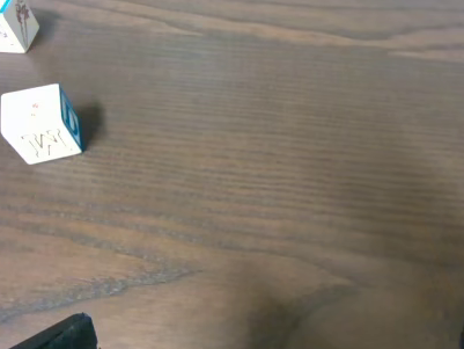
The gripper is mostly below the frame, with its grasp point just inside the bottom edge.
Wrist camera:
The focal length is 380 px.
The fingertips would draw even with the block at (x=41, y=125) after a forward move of 123 millimetres.
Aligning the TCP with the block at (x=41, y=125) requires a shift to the left.
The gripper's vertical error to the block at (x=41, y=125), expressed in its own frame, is 27 millimetres up.
